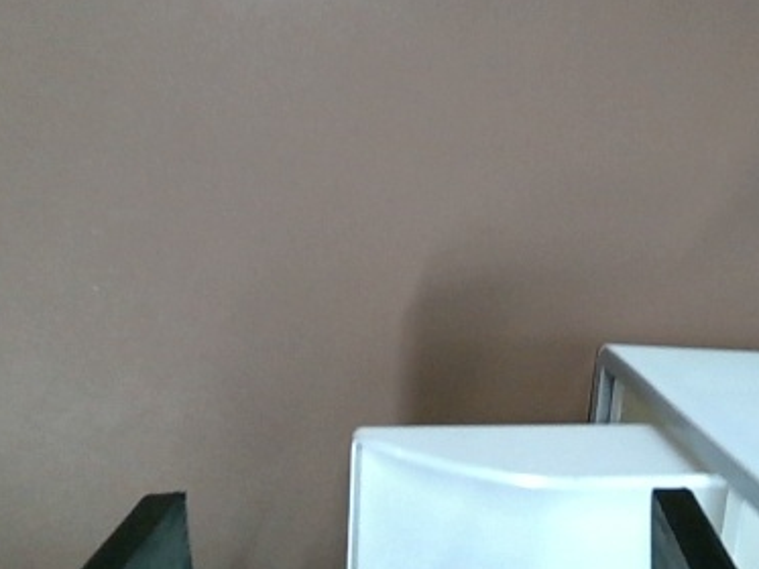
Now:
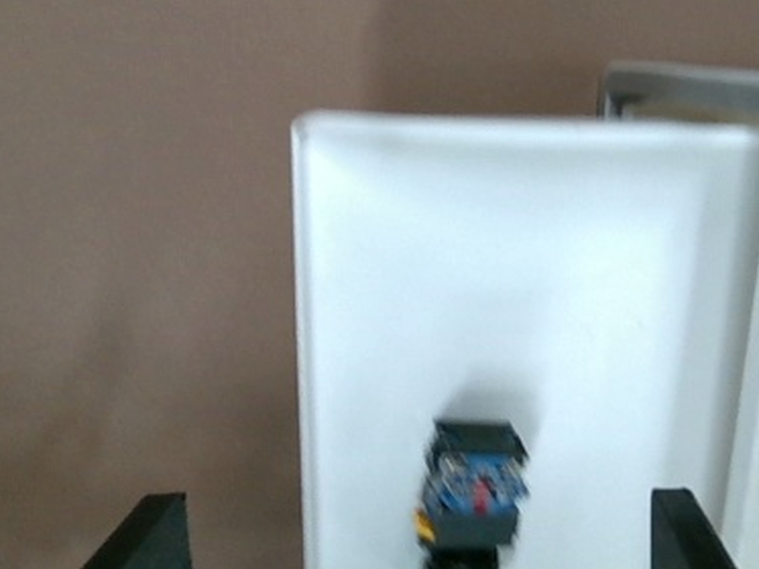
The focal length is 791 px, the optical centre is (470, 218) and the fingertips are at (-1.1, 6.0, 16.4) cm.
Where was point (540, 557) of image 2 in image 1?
out of view
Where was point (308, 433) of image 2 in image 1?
out of view
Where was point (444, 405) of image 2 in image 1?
out of view
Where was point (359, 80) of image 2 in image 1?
[399, 356]
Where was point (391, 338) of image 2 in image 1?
out of view
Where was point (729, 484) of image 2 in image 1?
out of view
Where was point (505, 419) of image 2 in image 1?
out of view
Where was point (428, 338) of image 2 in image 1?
out of view
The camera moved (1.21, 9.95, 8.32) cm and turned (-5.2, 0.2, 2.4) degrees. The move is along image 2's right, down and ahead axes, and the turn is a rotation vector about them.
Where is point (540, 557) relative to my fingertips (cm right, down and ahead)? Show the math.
Match in image 1: out of view, so can't triangulate
Depth ≈ 33.5 cm
Right of the camera = (x − centre x) × depth ÷ focal length = (540 − 470) × 33.5 ÷ 791 = 3.0 cm
Down from the camera = (y − centre y) × depth ÷ focal length = (557 − 218) × 33.5 ÷ 791 = 14.4 cm
Offset = (right, down, depth) − fingertips = (3.0, 14.4, 33.5) − (-1.1, 6.0, 16.4) = (4.1, 8.4, 17.1) cm
If I closed now, would that point be between the fingertips? no
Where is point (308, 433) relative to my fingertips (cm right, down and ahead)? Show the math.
Match in image 1: out of view, so can't triangulate
Depth ≈ 30.1 cm
Right of the camera = (x − centre x) × depth ÷ focal length = (308 − 470) × 30.1 ÷ 791 = -6.2 cm
Down from the camera = (y − centre y) × depth ÷ focal length = (433 − 218) × 30.1 ÷ 791 = 8.2 cm
Offset = (right, down, depth) − fingertips = (-6.2, 8.2, 30.1) − (-1.1, 6.0, 16.4) = (-5.1, 2.2, 13.7) cm
If I closed now, would that point be between the fingertips? no
